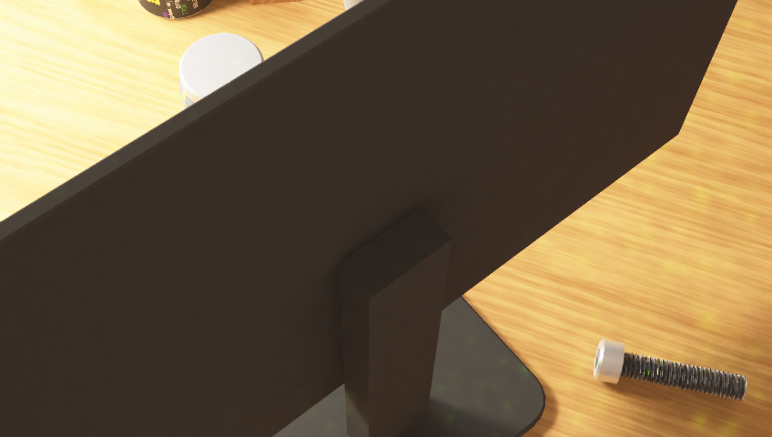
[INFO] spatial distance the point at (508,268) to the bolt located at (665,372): 0.146 m
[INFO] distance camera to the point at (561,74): 0.585 m
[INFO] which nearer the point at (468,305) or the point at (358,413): the point at (358,413)
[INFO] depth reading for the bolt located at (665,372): 0.817 m
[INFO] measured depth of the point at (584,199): 0.779 m
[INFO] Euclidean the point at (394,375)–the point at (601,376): 0.203 m
